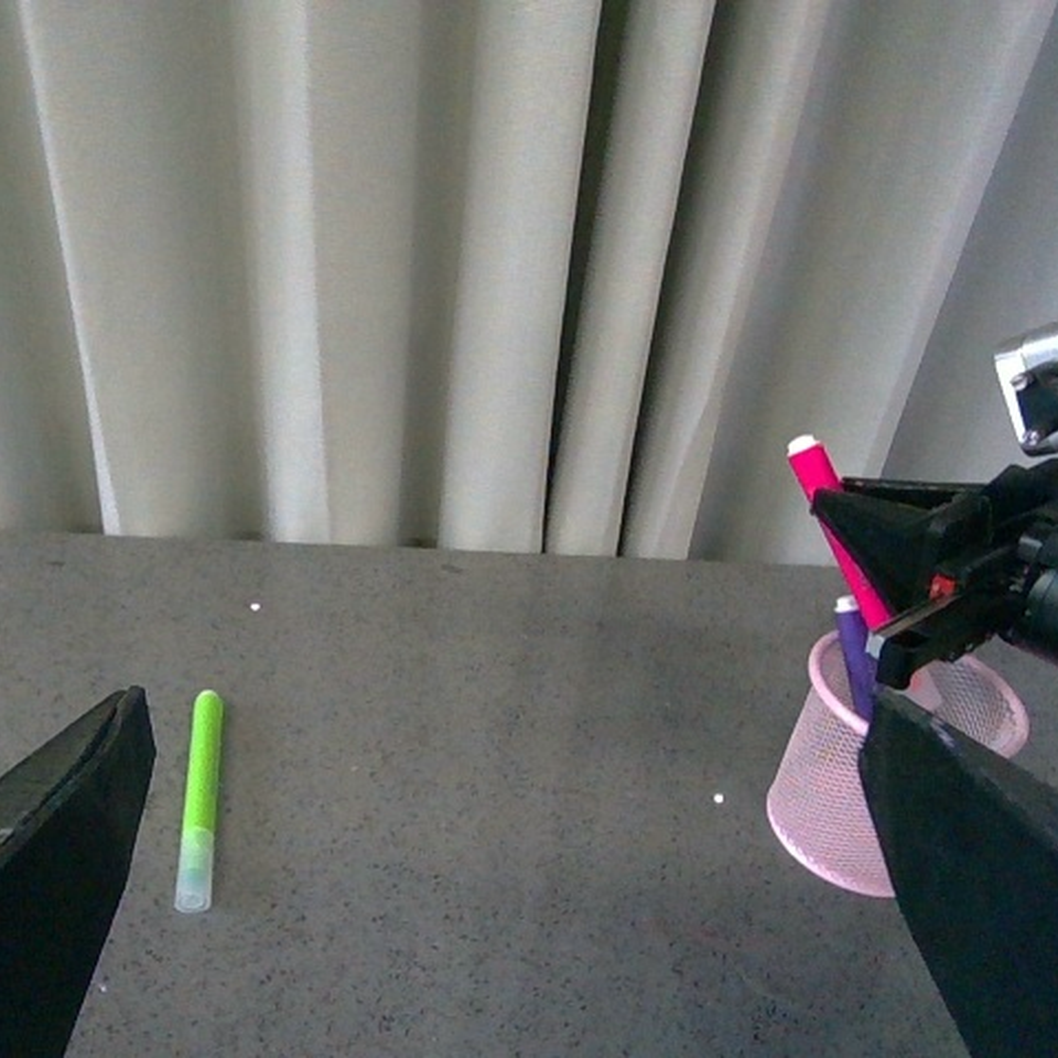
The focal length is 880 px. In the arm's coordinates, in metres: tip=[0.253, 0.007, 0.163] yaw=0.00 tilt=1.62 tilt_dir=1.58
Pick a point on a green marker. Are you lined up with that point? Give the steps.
Green marker: at (201, 794)
Going straight down, the gripper lands: below the image
Error right in the image: about -0.110 m
Error up in the image: about 0.249 m
Image right, in the arm's axes = (cos(yaw), sin(yaw)) = (cos(0.00), sin(0.00)) = (1.000, 0.000)
Image up, in the arm's axes = (-sin(yaw), cos(yaw)) = (0.000, 1.000)
Move = error right * image right + error up * image up = -0.110 * (1.000, 0.000) + 0.249 * (0.000, 1.000) = (-0.110, 0.249) m
Target = tip + move = (0.253, 0.007) + (-0.110, 0.249) = (0.143, 0.256) m
Distance to move = sqrt((-0.110)^2 + 0.249^2) = 0.272 m
Lined up (within 0.02 m)? 0.272 >= 0.02, so no
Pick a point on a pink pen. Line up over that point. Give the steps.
Pink pen: at (807, 457)
Going straight down, the gripper lands: below the image
Error right in the image: about 0.140 m
Error up in the image: about 0.229 m
Image right, in the arm's axes = (cos(yaw), sin(yaw)) = (cos(0.00), sin(0.00)) = (1.000, 0.000)
Image up, in the arm's axes = (-sin(yaw), cos(yaw)) = (0.000, 1.000)
Move = error right * image right + error up * image up = 0.140 * (1.000, 0.000) + 0.229 * (0.000, 1.000) = (0.140, 0.229) m
Target = tip + move = (0.253, 0.007) + (0.140, 0.229) = (0.393, 0.236) m
Distance to move = sqrt(0.140^2 + 0.229^2) = 0.268 m
Lined up before moving (within 0.02 m)? 0.268 >= 0.02, so no
